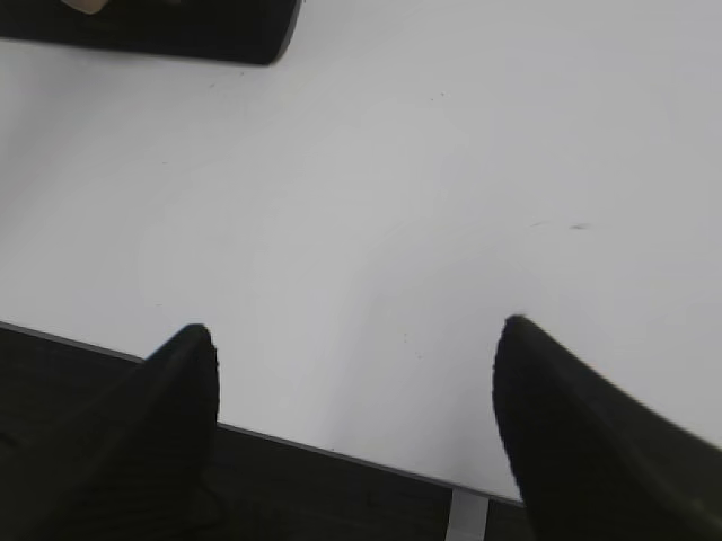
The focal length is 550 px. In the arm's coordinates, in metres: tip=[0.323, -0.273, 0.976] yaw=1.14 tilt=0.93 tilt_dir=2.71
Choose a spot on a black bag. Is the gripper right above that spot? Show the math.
Black bag: at (169, 29)
Spot straight below the gripper: (352, 475)
Gap right in the image ≈ -0.136 m
Gap up in the image ≈ 0.319 m
Image right, in the arm's axes = (cos(yaw), sin(yaw)) = (cos(1.14), sin(1.14)) = (0.418, 0.909)
Image up, in the arm's axes = (-sin(yaw), cos(yaw)) = (-0.909, 0.418)
Move = gap right · image right + gap up · image up = -0.136 · (0.418, 0.909) + 0.319 · (-0.909, 0.418) = (-0.347, 0.010) m
Target = tip + move = (0.323, -0.273) + (-0.347, 0.010) = (-0.024, -0.263) m
Distance to move = √((-0.347)² + 0.010²) = 0.347 m
Lined up (within 0.02 m)? 0.347 ≥ 0.02, so no
